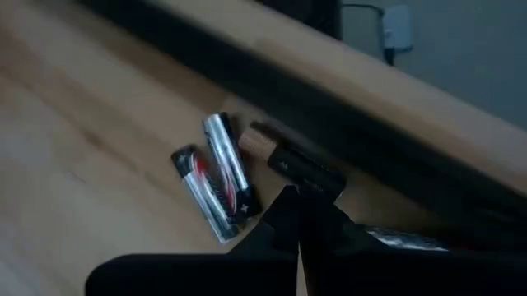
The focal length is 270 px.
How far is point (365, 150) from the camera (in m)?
0.096
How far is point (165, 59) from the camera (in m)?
0.141
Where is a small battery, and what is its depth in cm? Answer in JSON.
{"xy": [207, 194], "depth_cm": 12.2}
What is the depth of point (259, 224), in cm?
7.2
